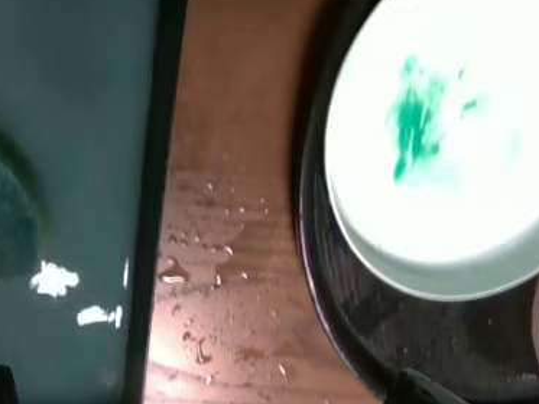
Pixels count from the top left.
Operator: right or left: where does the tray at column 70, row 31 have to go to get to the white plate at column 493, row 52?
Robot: right
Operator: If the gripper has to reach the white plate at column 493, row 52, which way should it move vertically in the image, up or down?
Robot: up
